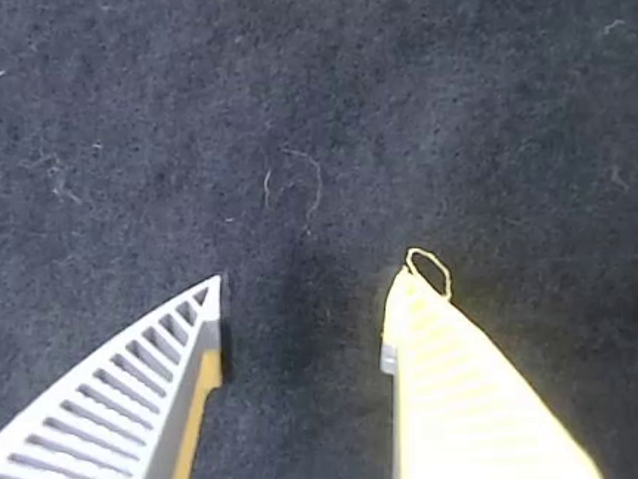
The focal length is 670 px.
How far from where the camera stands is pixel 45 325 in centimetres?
15.6

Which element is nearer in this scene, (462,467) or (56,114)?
(462,467)

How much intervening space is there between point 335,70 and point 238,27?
0.082 ft

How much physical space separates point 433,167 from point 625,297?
0.145 ft

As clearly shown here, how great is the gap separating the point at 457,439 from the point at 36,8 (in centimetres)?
13.9

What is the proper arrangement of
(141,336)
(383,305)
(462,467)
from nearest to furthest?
(462,467) < (141,336) < (383,305)

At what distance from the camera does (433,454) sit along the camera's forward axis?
0.279 feet

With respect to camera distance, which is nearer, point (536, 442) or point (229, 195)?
point (536, 442)

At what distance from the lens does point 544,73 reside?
137 mm

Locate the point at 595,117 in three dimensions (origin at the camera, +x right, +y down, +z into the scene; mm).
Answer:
(55, -24, 135)

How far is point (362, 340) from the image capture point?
14.2cm

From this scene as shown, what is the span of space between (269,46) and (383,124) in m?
0.031

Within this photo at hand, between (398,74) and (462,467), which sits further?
(398,74)

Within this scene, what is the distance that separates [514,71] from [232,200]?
0.065m

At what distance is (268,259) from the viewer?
14.6cm

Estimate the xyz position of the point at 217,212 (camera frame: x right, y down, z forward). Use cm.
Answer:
(-2.3, -0.6, 14.9)

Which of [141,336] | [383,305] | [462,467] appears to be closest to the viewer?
[462,467]

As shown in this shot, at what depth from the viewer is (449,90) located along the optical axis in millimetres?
140

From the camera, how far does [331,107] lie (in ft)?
0.474

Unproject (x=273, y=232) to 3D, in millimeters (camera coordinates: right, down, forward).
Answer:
(-10, -1, 146)

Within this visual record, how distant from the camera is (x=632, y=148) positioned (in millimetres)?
134

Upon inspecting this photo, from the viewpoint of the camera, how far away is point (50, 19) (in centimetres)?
15.7

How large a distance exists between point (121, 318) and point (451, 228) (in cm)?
7.6
